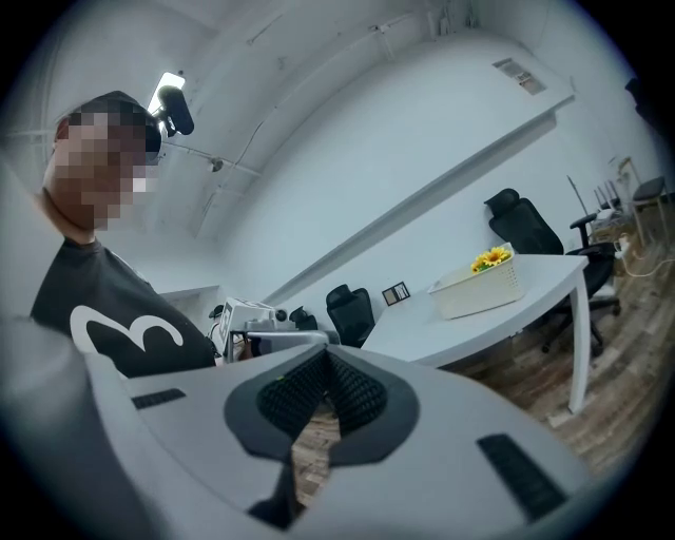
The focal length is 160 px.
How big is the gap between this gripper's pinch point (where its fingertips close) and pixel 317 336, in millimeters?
106

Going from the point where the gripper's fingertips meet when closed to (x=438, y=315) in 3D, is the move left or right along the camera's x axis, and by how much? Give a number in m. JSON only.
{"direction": "right", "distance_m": 0.490}

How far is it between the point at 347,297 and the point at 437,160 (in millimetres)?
1374

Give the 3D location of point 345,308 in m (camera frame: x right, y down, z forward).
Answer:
(0.118, 0.384, 1.475)

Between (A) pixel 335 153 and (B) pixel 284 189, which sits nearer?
(A) pixel 335 153

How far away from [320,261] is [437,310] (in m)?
1.15

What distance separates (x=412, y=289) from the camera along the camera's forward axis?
130.7cm

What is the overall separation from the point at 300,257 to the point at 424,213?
1.28 m

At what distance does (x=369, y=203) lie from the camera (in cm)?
129.7

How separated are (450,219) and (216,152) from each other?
7.927 ft

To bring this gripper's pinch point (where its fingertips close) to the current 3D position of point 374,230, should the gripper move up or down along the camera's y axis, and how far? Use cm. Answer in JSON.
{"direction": "up", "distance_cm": 39.8}

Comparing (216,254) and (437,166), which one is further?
(216,254)

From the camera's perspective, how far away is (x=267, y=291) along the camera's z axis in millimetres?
2003

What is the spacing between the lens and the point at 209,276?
221.4 centimetres

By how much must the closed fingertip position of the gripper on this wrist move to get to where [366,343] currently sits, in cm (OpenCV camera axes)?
(19.2, 36.3, 71.6)

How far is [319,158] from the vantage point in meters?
1.48

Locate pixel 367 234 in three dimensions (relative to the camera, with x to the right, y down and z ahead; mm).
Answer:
(324, -311, 1456)

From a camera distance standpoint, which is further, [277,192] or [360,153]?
[277,192]

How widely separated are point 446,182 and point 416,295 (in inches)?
38.85

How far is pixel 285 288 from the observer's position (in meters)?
1.95

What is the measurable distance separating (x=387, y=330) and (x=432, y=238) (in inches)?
34.30

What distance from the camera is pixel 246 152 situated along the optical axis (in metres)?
1.51

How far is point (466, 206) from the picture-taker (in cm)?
103.0

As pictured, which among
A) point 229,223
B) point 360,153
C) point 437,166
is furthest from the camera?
point 229,223

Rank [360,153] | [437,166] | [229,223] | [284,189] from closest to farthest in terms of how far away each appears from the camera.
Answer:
[437,166]
[360,153]
[284,189]
[229,223]

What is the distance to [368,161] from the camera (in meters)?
1.25

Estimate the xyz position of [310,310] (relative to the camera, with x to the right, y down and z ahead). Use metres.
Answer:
(-0.264, 0.507, 1.845)
